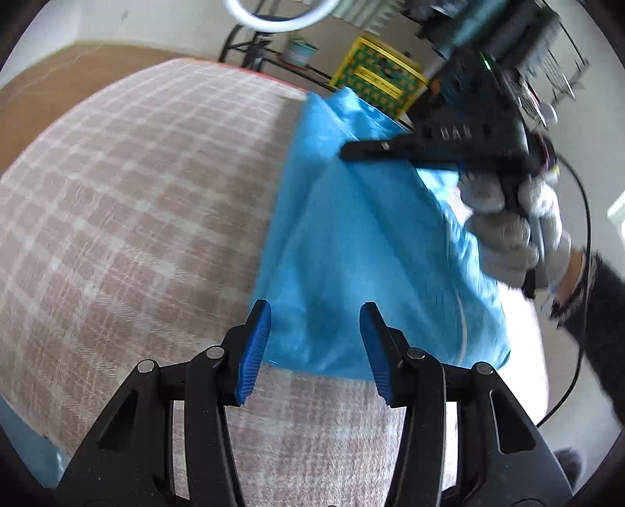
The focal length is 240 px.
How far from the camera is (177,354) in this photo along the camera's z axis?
123mm

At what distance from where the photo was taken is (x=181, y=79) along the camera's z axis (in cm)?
31.0

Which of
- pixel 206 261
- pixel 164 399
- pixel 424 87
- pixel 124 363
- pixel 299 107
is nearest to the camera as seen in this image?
pixel 164 399

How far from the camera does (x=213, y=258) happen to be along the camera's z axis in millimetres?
169

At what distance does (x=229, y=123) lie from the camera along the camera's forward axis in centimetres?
26.9

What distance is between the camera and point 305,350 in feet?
0.445

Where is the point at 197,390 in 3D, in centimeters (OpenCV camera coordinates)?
(-3.5, 4.3, 5.9)

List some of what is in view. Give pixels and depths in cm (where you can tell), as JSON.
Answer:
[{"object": "ring light", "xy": [273, 19]}, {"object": "large bright blue garment", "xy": [371, 242]}, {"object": "pink plaid cover", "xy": [136, 194], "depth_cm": 16.3}, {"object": "yellow-green crate", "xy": [377, 84], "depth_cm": 79.0}]

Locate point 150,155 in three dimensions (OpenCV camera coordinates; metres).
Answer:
(-0.161, -0.095, 0.190)

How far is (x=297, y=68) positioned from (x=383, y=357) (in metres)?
1.108

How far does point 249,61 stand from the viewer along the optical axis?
427mm

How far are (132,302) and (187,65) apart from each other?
1.710 feet

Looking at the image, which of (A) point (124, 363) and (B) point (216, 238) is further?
(B) point (216, 238)

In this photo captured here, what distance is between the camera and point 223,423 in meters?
0.051

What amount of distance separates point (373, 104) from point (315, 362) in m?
1.029

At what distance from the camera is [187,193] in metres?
0.187

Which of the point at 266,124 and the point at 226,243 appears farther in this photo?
the point at 266,124

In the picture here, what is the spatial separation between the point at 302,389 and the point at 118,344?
0.125 m
